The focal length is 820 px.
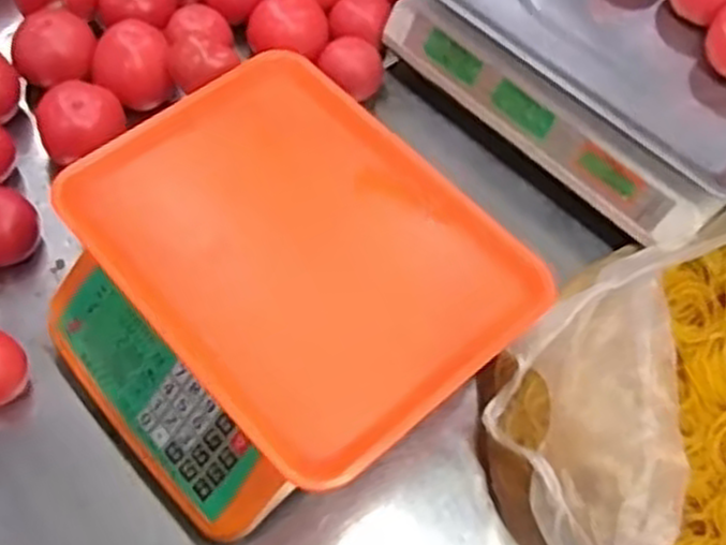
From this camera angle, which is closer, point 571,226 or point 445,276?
point 445,276

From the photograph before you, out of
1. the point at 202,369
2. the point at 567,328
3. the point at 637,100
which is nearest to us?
the point at 202,369

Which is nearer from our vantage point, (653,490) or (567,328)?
(653,490)

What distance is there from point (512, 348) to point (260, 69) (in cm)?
28.5

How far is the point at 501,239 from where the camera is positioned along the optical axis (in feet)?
1.927

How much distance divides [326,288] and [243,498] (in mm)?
154

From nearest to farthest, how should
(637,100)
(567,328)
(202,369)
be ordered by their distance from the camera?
(202,369)
(567,328)
(637,100)

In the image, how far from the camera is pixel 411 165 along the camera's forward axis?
24.35 inches

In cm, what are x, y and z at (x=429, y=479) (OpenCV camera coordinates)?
(4.7, 15.4, 61.4)

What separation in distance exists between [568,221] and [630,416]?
22.0 centimetres

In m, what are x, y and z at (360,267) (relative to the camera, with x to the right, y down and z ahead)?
(-0.003, -0.003, 0.584)

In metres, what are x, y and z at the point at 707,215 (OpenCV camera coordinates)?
(0.264, -0.044, 0.668)

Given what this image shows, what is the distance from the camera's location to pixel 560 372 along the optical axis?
0.601m

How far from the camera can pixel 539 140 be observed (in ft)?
2.359

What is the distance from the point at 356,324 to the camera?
560mm

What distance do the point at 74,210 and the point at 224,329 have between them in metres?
0.136

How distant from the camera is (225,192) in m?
0.597

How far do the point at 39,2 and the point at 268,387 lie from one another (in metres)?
0.466

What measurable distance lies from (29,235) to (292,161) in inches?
9.25

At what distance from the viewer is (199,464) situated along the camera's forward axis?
55.0 cm

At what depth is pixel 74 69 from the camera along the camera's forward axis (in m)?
0.742

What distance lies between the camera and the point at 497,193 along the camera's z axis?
0.747m
